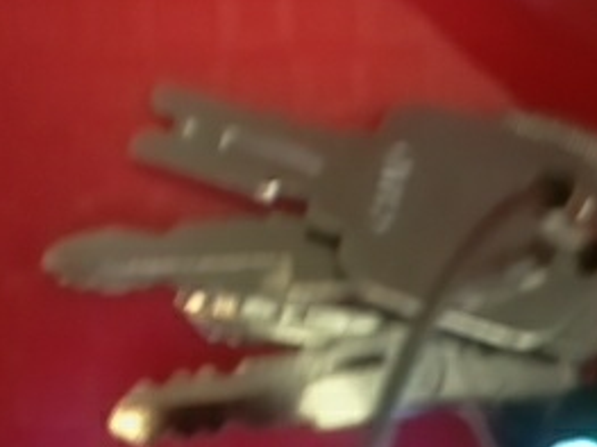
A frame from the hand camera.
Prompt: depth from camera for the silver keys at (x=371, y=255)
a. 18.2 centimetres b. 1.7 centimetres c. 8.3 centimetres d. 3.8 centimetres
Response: c

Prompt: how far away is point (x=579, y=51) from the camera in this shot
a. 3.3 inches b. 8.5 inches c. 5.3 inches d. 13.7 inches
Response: a

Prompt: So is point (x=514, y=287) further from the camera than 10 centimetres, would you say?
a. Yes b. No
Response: b

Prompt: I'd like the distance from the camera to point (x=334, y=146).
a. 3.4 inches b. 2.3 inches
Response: a

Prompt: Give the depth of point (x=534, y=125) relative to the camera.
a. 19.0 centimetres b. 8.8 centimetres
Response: b

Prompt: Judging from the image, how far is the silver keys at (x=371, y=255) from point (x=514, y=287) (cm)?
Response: 1.6 centimetres

